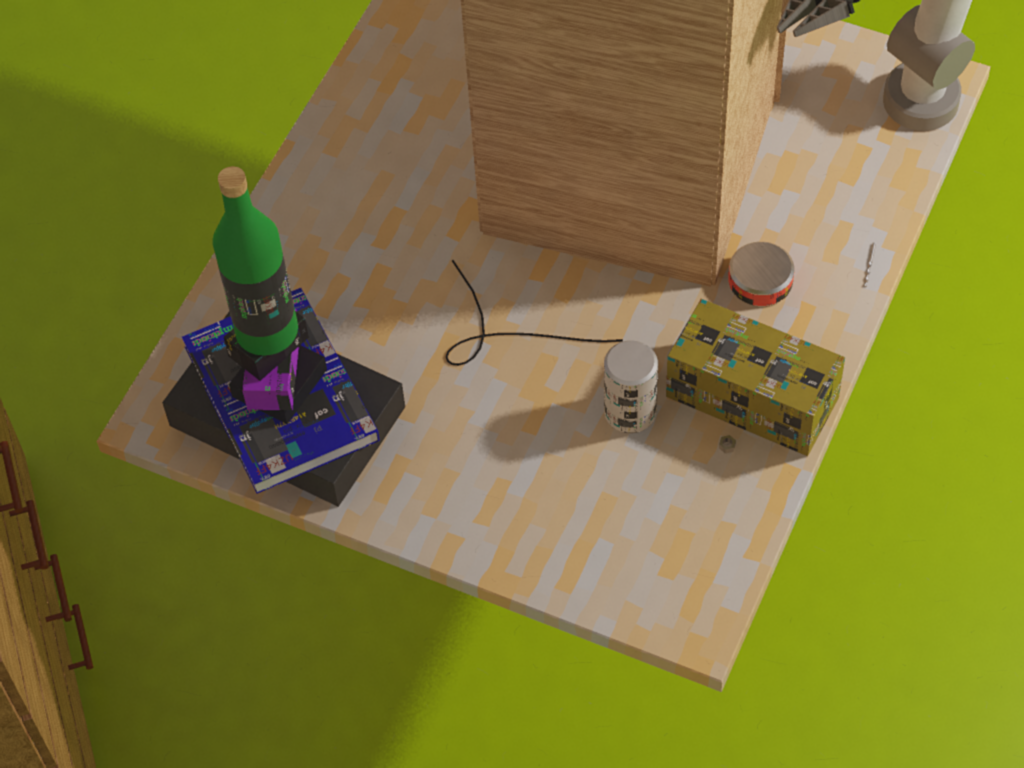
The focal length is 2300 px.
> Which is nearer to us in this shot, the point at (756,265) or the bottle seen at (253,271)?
The bottle seen at (253,271).
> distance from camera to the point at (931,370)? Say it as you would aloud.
Three hundred seventy centimetres.
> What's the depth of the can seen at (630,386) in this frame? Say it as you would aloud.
Two hundred eighty-two centimetres.
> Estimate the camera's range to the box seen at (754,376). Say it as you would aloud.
Two hundred eighty-four centimetres.
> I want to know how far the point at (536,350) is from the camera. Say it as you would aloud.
Two hundred ninety-nine centimetres.
